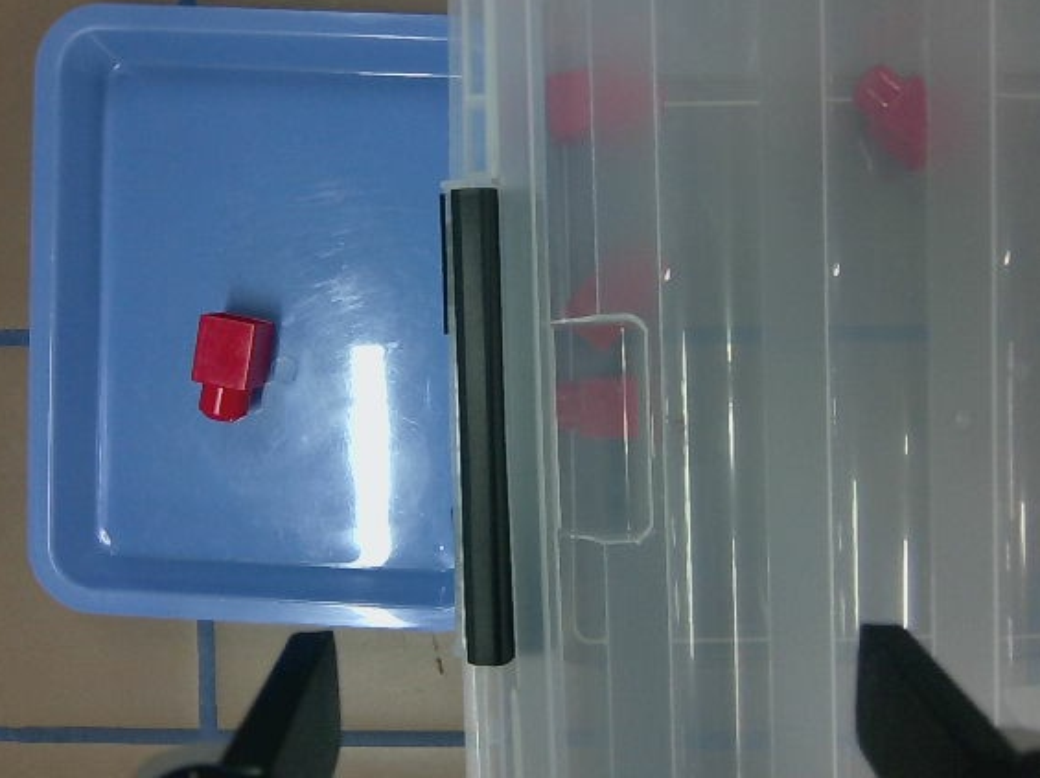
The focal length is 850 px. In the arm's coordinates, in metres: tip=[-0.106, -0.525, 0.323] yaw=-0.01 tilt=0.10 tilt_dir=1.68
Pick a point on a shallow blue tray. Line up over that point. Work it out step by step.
Shallow blue tray: at (240, 160)
Going straight down, the gripper lands at: (560, 431)
Offset right in the image ≈ -0.178 m
Offset up in the image ≈ 0.158 m
Image right, in the arm's axes = (cos(yaw), sin(yaw)) = (cos(-0.01), sin(-0.01)) = (1.000, -0.010)
Image up, in the arm's axes = (-sin(yaw), cos(yaw)) = (0.010, 1.000)
Move = offset right × image right + offset up × image up = -0.178 × (1.000, -0.010) + 0.158 × (0.010, 1.000) = (-0.176, 0.160) m
Target = tip + move = (-0.106, -0.525) + (-0.176, 0.160) = (-0.282, -0.365) m
Distance to move = √((-0.176)² + 0.160²) = 0.238 m
Lined up to begin with (within 0.02 m)? 0.238 ≥ 0.02, so no
